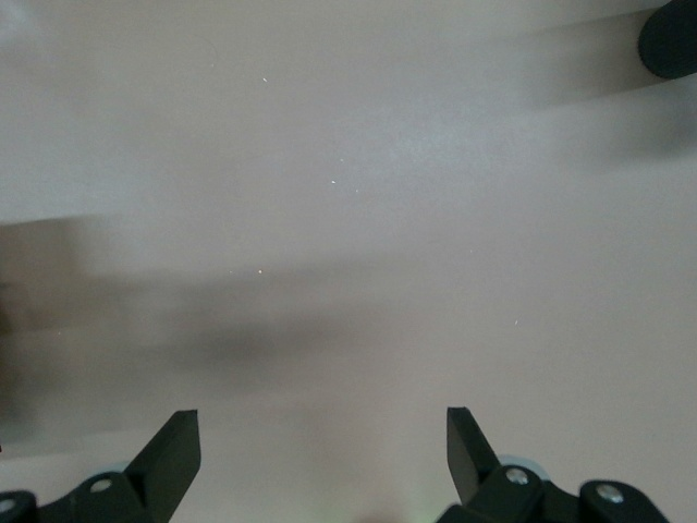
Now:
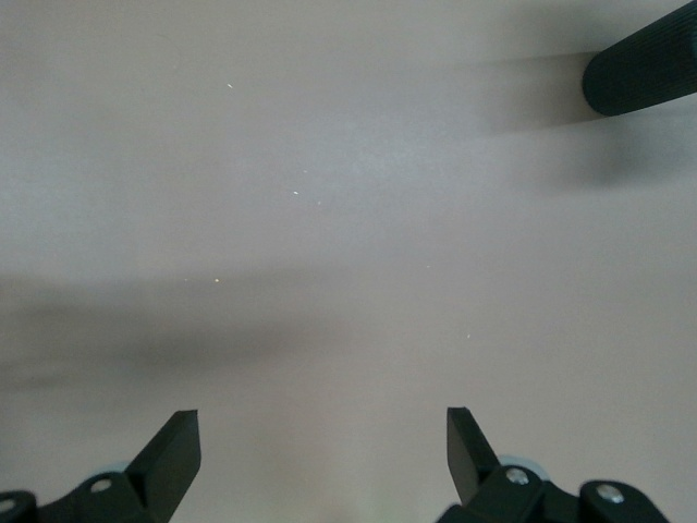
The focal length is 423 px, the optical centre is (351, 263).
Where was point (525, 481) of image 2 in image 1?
on the gripper
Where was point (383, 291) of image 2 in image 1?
[425, 277]
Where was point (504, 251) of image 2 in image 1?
[552, 232]
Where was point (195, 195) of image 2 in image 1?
[236, 189]
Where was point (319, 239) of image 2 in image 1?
[358, 227]
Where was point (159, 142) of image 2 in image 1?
[201, 139]
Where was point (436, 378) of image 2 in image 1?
[482, 365]
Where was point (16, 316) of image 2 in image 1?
[83, 309]
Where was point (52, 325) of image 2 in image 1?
[113, 317]
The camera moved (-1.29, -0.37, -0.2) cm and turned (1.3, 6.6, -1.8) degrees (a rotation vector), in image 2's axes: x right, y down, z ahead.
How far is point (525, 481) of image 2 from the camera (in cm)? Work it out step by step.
Match in image 1: it moves with the camera, so can't triangulate
Depth ~ 10.3 cm
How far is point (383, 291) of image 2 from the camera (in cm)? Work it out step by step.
Match in image 1: (425, 277)
Lens distortion: small
With the camera's turn undone = (425, 277) rotated by (-1.3, -6.6, 1.8) degrees = (375, 288)
Shift in x = 375 - 383 = -8 px, too small to triangulate
Depth ~ 63.4 cm
